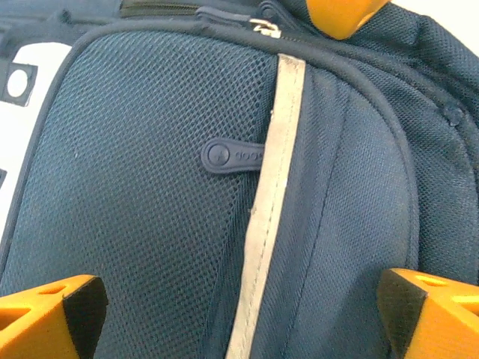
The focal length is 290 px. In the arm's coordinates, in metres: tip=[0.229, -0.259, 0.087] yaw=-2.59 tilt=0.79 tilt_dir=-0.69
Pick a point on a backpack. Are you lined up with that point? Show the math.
Backpack: pixel (232, 162)
Going straight down, the gripper lands at: (244, 287)
Offset right in the picture ≈ -0.001 m
Offset up in the picture ≈ 0.040 m
Picture right, in the arm's axes = (cos(yaw), sin(yaw)) = (cos(-2.59), sin(-2.59)) = (-0.852, -0.524)
Picture up, in the arm's axes = (-sin(yaw), cos(yaw)) = (0.524, -0.852)
Move = offset right × picture right + offset up × picture up = -0.001 × (-0.852, -0.524) + 0.040 × (0.524, -0.852) = (0.022, -0.034) m
New position = tip + move = (0.229, -0.259) + (0.022, -0.034) = (0.251, -0.293) m
Length of the move = √(0.022² + (-0.034)²) = 0.040 m
Lined up (within 0.02 m)? 0.040 ≥ 0.02, so no
